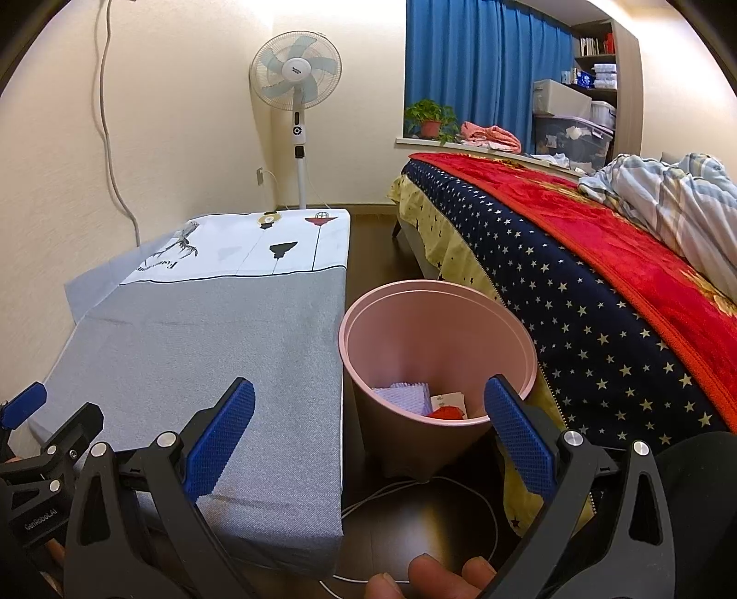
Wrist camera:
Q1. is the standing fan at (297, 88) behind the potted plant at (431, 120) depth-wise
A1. no

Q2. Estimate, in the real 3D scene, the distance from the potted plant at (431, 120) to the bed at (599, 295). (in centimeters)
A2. 184.2 cm

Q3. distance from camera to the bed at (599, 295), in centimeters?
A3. 21.1 cm

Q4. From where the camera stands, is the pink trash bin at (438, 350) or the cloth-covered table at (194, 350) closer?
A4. the cloth-covered table

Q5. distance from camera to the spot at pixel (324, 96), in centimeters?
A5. 112.0 cm

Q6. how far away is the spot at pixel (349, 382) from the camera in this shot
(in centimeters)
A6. 36.2 cm

